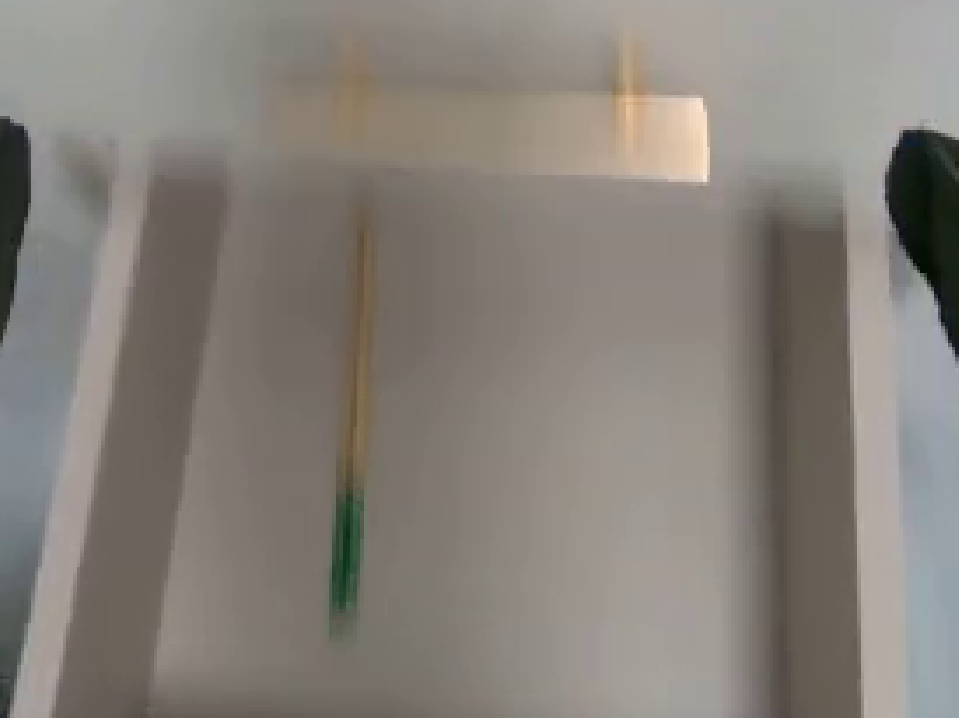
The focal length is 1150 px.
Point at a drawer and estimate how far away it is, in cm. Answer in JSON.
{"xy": [624, 632], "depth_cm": 57.8}
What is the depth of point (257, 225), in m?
0.653
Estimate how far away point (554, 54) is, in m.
0.327
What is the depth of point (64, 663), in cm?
46.7
